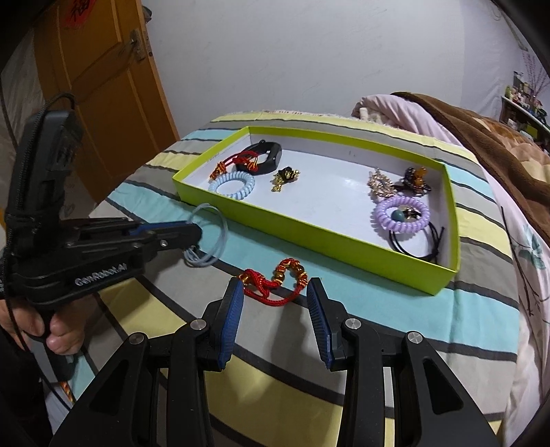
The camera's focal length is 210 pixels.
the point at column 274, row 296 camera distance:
14 cm
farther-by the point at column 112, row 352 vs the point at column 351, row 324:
4 cm
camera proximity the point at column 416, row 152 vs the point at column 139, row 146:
the point at column 416, row 152
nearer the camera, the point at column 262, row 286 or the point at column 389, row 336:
the point at column 389, row 336
